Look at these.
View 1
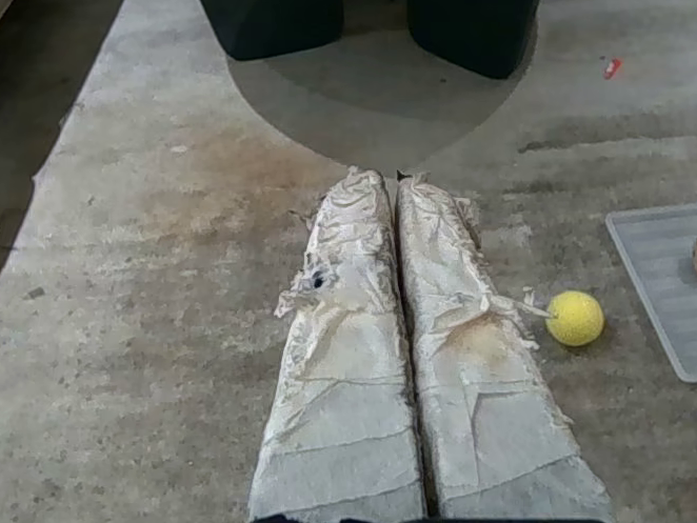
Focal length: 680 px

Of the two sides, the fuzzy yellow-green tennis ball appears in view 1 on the right.
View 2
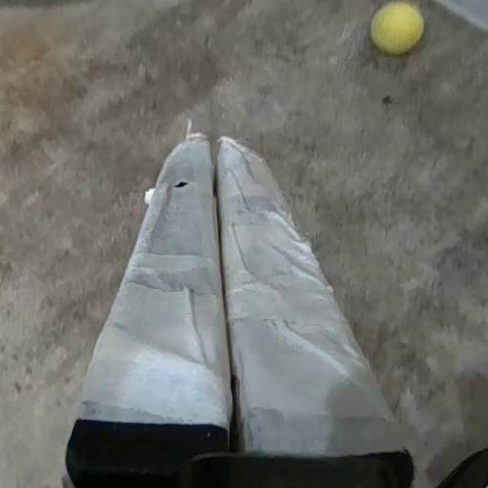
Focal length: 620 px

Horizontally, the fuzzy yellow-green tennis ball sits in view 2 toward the right.
